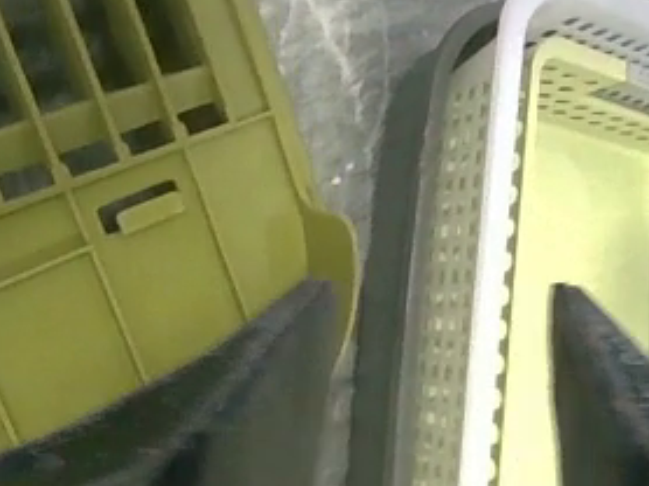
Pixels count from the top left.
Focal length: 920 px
Of point x=313, y=269 and point x=535, y=375, the one with the larger depth is point x=535, y=375.
Of point x=45, y=96 and point x=295, y=127, the one nearer the lens is point x=45, y=96.
Comparing point x=19, y=22 with point x=423, y=36, the nearer to the camera is point x=19, y=22.
Along the camera's viewing axis, point x=80, y=89 is 9.2 inches out.
A straight line from point x=423, y=36 to point x=313, y=269 would be 9.8 inches long.
